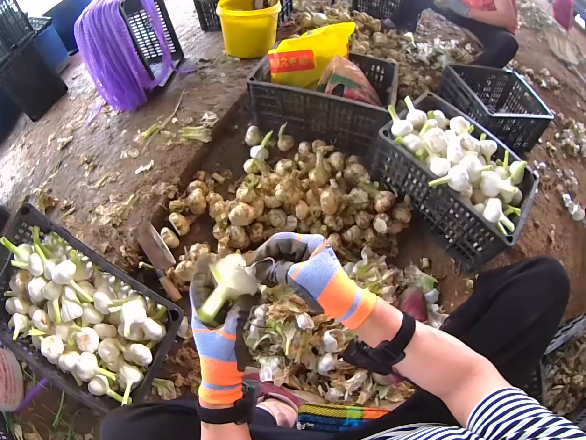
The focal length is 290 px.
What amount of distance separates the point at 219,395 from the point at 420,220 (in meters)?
0.697

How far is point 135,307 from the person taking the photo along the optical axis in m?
0.475

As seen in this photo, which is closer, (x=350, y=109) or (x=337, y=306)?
(x=337, y=306)

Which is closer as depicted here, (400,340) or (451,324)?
(400,340)

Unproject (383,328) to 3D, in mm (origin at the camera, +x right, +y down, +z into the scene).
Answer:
(105, 122, 299)

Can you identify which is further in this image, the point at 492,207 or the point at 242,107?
the point at 242,107

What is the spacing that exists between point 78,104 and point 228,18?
0.878m

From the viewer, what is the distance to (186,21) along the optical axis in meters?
1.352

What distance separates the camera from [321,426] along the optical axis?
45.4 cm

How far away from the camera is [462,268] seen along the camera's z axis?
721mm

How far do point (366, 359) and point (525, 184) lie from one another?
27.90 inches

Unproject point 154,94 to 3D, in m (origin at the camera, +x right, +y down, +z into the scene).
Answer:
(-0.559, -0.520, 1.001)

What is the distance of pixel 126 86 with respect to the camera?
2.833 ft

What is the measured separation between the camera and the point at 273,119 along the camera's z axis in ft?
2.933

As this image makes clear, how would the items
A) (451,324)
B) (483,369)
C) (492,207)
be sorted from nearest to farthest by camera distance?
(483,369)
(451,324)
(492,207)

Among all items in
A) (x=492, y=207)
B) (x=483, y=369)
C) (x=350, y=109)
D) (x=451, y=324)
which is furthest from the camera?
(x=350, y=109)

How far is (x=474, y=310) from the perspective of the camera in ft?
1.309

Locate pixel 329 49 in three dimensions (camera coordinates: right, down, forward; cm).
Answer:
(12.0, -52.3, 76.9)

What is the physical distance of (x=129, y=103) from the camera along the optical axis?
935mm

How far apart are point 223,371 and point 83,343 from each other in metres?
0.379

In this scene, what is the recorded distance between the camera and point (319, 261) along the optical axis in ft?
1.009

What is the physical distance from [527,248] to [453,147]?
0.483 m

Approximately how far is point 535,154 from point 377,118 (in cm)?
90.1
